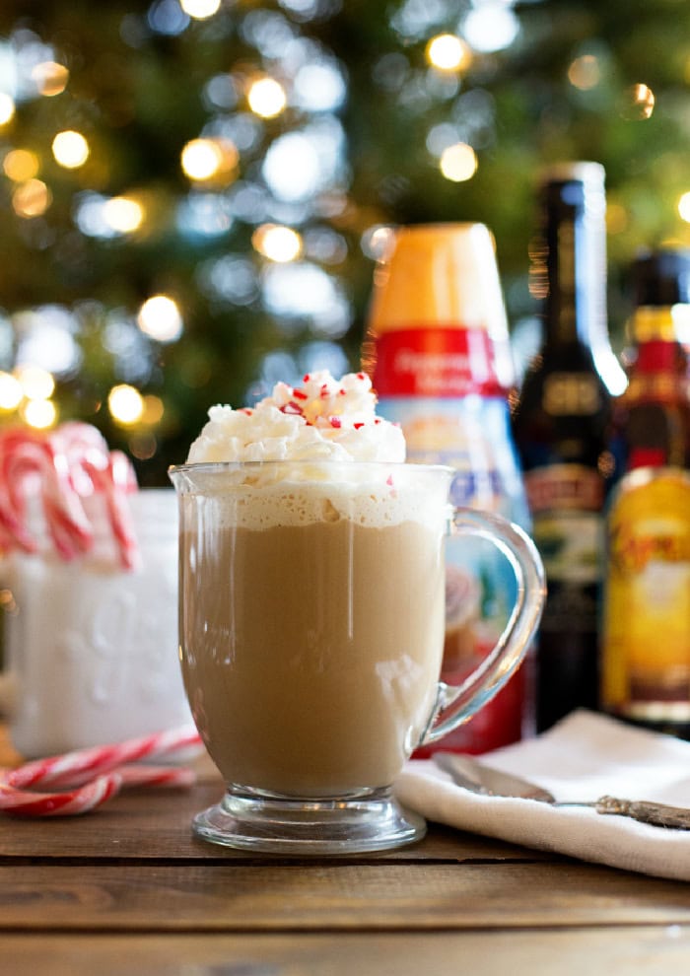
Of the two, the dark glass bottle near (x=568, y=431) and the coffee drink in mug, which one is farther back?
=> The dark glass bottle.
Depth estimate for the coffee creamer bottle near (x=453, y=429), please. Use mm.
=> 801 mm.
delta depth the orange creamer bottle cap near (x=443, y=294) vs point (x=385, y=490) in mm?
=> 181 mm.
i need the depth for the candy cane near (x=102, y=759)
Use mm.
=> 714 mm.
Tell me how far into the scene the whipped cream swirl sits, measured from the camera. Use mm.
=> 638 mm.
